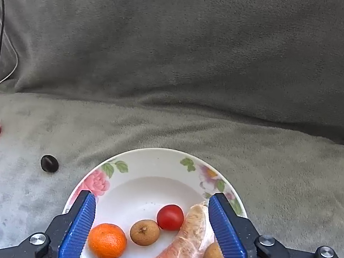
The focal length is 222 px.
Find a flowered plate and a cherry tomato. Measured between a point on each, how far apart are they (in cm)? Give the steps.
Flowered plate: at (149, 164), depth ≈ 21.6 cm
Cherry tomato: at (169, 217), depth ≈ 18.9 cm
Difference in the image plane ≈ 4.9 cm
Depth difference = 21.6 - 18.9 = 2.7 cm
Total distance = √(difference in the image plane² + depth difference²) = √(4.9² + 2.7²) = 5.6 cm
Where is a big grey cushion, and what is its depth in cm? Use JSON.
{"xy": [203, 38], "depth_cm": 17.7}
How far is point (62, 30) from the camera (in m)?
0.216
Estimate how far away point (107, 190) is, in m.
0.219
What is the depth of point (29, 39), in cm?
25.5
